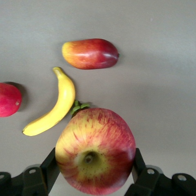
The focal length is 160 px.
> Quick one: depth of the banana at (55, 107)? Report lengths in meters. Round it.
0.38m
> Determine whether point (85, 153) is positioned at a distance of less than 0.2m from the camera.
Yes
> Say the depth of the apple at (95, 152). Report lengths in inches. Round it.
5in
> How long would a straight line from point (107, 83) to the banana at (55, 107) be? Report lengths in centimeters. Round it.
14cm
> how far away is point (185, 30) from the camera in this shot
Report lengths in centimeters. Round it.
37cm
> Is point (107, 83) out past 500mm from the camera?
No
